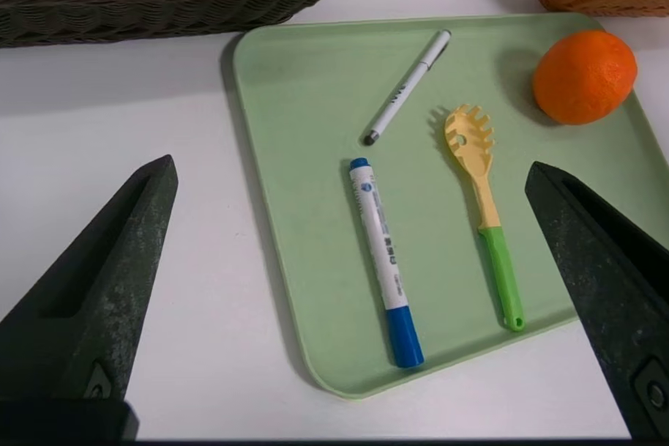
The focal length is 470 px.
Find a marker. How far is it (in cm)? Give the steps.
Pixel: (407, 351)
Edges: (355, 159), (411, 367)
Apparent size = √((411 - 355)² + (367 - 159)²) = 215 px
Real size ≈ 14.5 cm
Distance from the camera = focal length × real size / apparent size = 470 × 14.5 / 215 = 31.7 cm
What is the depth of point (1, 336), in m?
0.07
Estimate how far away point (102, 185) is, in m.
0.30
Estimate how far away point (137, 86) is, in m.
0.33
